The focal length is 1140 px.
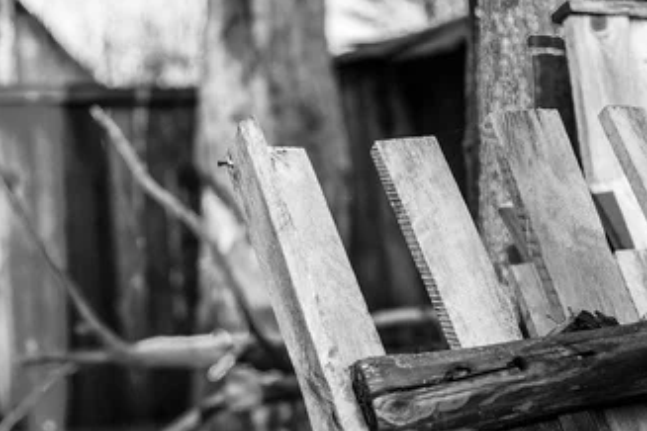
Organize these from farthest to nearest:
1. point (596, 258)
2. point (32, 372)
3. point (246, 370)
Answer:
point (32, 372) → point (246, 370) → point (596, 258)

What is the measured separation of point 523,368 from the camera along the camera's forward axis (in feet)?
5.83

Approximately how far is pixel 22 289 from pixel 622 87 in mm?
5584

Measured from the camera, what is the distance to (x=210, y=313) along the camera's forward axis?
23.0 feet

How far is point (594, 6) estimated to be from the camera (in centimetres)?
278

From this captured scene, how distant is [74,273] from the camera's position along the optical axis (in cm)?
777

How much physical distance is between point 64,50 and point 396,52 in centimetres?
1223

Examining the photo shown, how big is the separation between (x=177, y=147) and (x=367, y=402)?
6357 millimetres

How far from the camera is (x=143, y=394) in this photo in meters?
7.82

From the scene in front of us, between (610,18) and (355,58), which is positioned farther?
(355,58)

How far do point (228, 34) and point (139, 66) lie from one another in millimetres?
19621

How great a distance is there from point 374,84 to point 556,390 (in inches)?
265

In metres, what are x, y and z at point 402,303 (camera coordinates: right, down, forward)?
(0.57, 0.64, 8.19)

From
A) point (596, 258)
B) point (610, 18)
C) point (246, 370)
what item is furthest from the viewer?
point (246, 370)

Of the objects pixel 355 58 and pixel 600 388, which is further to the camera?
pixel 355 58

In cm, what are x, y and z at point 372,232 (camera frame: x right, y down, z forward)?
(36, 12, 822)

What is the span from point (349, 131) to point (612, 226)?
5.71 metres

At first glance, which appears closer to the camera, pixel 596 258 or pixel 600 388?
pixel 600 388

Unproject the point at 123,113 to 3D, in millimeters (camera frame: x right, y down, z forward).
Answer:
(-1375, -699, 7860)

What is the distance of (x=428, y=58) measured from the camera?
8.34 meters

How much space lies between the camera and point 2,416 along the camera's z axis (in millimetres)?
7414

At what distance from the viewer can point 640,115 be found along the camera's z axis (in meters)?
2.40

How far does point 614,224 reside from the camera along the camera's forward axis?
2671 millimetres
